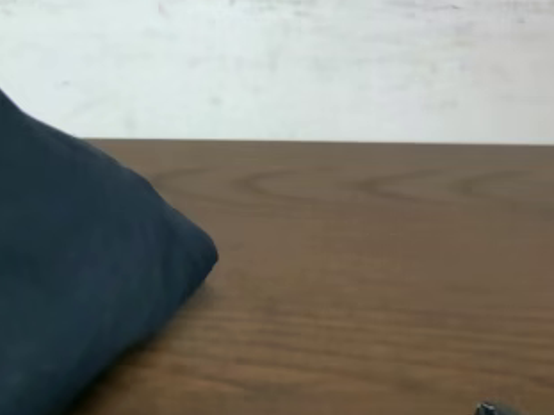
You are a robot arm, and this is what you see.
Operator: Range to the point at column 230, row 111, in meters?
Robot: 0.598 m or so.
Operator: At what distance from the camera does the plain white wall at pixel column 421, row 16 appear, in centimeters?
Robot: I'd estimate 58.0 cm.
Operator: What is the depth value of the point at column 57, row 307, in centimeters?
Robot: Around 24.5 cm.
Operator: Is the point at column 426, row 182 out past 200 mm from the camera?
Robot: Yes.
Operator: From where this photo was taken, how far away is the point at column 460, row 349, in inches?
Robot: Around 14.4 in.
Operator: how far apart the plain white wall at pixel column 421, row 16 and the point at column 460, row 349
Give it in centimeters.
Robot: Looks like 34.3 cm.
